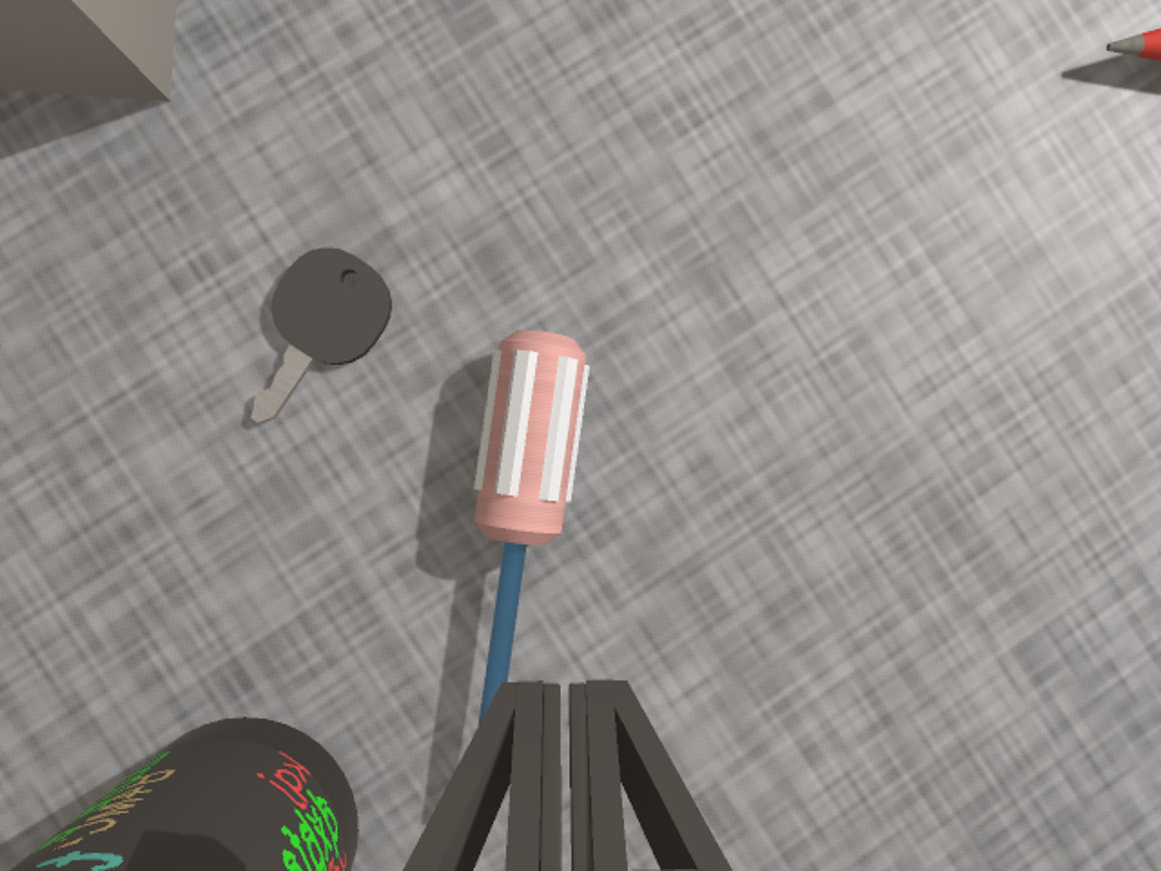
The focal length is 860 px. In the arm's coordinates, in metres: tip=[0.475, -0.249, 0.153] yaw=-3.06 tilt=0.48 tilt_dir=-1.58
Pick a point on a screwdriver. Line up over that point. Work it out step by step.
Screwdriver: pixel (526, 467)
Going straight down, the gripper lands at: (542, 575)
Gap right in the image ≈ -0.004 m
Gap up in the image ≈ 0.025 m
Image right, in the arm's axes = (cos(yaw), sin(yaw)) = (cos(-3.06), sin(-3.06)) = (-0.997, -0.082)
Image up, in the arm's axes = (-sin(yaw), cos(yaw)) = (0.082, -0.997)
Move = gap right × image right + gap up × image up = -0.004 × (-0.997, -0.082) + 0.025 × (0.082, -0.997) = (0.006, -0.025) m
Goal = tip + move = (0.475, -0.249) + (0.006, -0.025) = (0.481, -0.274) m
Length of the move = √(0.006² + (-0.025)²) = 0.026 m
Lined up before the move (within 0.02 m)? 0.026 ≥ 0.02, so no
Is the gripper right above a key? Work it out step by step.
Key: pixel (323, 320)
Going straight down, the gripper lands at: (542, 575)
Gap right in the image ≈ -0.049 m
Gap up in the image ≈ 0.059 m
Image right, in the arm's axes = (cos(yaw), sin(yaw)) = (cos(-3.06), sin(-3.06)) = (-0.997, -0.082)
Image up, in the arm's axes = (-sin(yaw), cos(yaw)) = (0.082, -0.997)
Move = gap right × image right + gap up × image up = -0.049 × (-0.997, -0.082) + 0.059 × (0.082, -0.997) = (0.054, -0.055) m
Goal = tip + move = (0.475, -0.249) + (0.054, -0.055) = (0.529, -0.304) m
Length of the move = √(0.054² + (-0.055)²) = 0.077 m
Lined up (within 0.02 m)? 0.077 ≥ 0.02, so no
